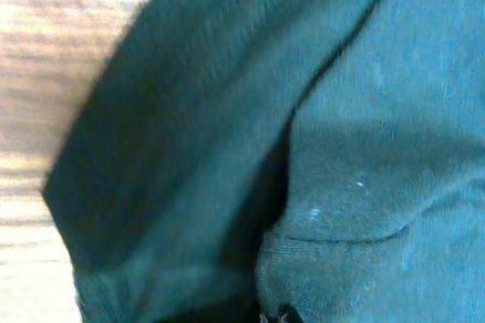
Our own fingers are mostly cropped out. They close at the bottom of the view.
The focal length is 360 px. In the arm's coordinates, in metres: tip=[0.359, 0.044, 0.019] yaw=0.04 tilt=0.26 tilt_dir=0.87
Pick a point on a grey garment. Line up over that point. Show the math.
Grey garment: at (442, 125)
Spot straight below the gripper: (259, 277)
Offset right in the image ≈ 0.059 m
Offset up in the image ≈ 0.049 m
Image right, in the arm's axes = (cos(yaw), sin(yaw)) = (cos(0.04), sin(0.04)) = (0.999, 0.040)
Image up, in the arm's axes = (-sin(yaw), cos(yaw)) = (-0.040, 0.999)
Move = offset right * image right + offset up * image up = 0.059 * (0.999, 0.040) + 0.049 * (-0.040, 0.999) = (0.057, 0.051) m
Target = tip + move = (0.359, 0.044) + (0.057, 0.051) = (0.416, 0.095) m
Distance to move = sqrt(0.057^2 + 0.051^2) = 0.076 m
Lined up already (within 0.02 m)? 0.076 >= 0.02, so no
